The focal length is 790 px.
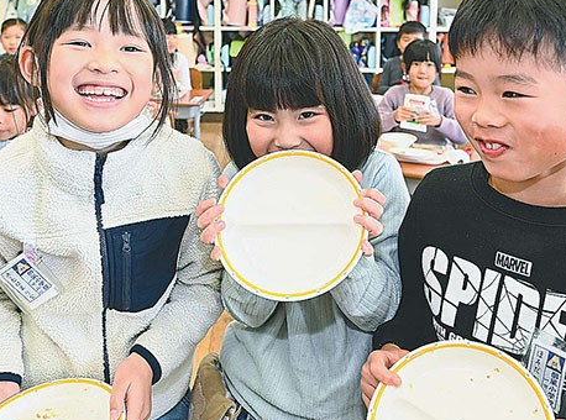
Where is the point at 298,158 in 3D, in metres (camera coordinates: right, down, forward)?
(0.02, -0.08, 1.22)

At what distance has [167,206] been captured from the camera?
52.3 inches

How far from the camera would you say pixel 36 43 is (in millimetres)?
1255

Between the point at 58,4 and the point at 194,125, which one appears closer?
the point at 58,4

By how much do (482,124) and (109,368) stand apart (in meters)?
0.74

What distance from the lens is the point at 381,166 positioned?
1.31m

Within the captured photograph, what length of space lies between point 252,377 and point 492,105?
1.96ft

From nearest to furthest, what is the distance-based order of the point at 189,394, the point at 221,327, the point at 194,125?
the point at 189,394 < the point at 221,327 < the point at 194,125

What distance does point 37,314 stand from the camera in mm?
1316

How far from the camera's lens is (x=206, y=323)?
137 centimetres

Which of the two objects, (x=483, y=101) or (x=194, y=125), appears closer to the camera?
(x=483, y=101)

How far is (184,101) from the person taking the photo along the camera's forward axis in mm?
5320

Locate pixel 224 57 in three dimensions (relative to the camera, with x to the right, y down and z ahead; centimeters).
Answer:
(-63, -164, 849)

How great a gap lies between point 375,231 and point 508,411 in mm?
313

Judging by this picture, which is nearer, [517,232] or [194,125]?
[517,232]

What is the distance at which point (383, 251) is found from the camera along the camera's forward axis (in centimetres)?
128

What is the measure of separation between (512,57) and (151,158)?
0.61m

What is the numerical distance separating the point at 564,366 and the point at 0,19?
27.0 feet

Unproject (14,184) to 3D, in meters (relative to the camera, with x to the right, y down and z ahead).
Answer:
(-0.44, -0.04, 1.28)

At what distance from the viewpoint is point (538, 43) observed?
102cm

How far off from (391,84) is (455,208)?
4.18 m

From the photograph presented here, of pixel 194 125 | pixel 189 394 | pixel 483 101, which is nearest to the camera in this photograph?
pixel 483 101

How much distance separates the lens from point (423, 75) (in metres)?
4.26
